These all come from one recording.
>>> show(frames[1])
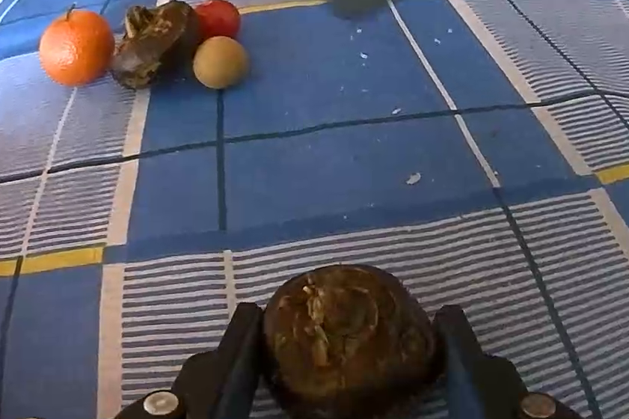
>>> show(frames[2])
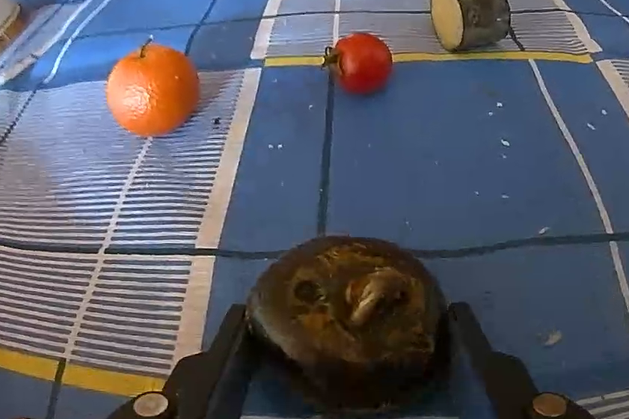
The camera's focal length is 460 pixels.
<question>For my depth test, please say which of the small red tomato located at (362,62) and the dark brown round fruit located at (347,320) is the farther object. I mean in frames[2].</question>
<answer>The small red tomato.</answer>
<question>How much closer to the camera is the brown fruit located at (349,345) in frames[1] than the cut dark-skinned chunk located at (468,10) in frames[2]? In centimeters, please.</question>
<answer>9.4 cm.</answer>
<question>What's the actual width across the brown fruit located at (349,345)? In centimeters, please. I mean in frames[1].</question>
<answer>3.9 cm.</answer>
